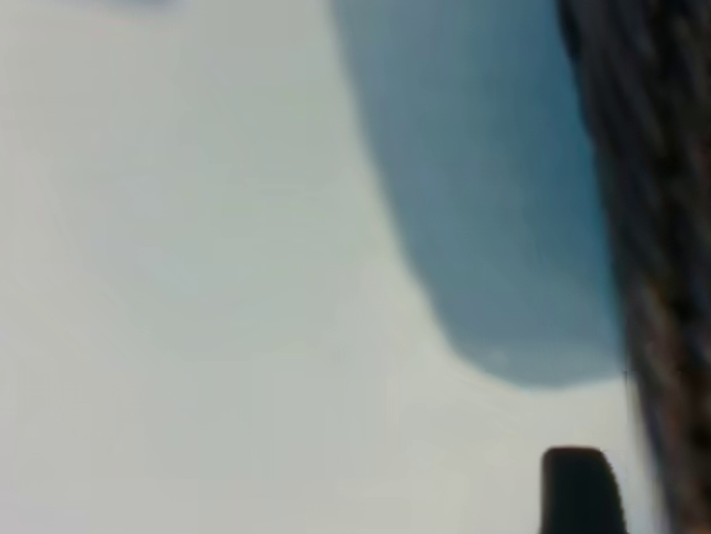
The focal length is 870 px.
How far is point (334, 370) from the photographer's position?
0.244 m

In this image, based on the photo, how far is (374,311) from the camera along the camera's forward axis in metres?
0.239

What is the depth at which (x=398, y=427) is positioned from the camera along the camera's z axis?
0.837 feet

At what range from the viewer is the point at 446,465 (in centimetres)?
26.4

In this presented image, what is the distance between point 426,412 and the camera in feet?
0.837

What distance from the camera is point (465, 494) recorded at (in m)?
0.269

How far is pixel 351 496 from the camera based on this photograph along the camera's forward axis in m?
0.262
